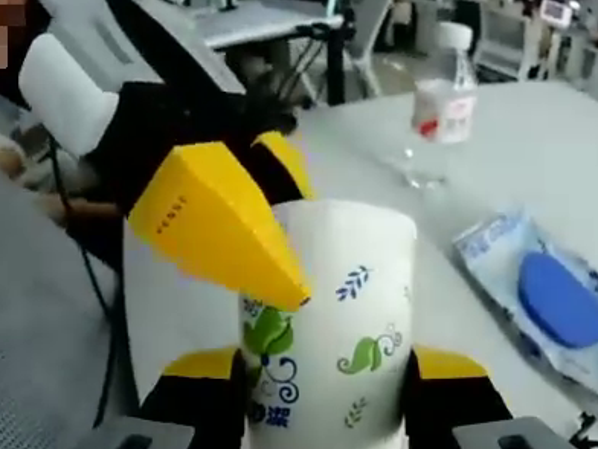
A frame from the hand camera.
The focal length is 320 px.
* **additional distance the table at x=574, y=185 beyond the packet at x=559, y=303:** 5.0 inches
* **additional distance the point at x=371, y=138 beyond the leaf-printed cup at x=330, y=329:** 13.3 inches
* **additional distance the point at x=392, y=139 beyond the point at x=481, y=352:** 8.8 inches
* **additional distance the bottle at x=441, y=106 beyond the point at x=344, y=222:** 6.5 inches
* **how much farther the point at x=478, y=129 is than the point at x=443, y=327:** 9.1 inches
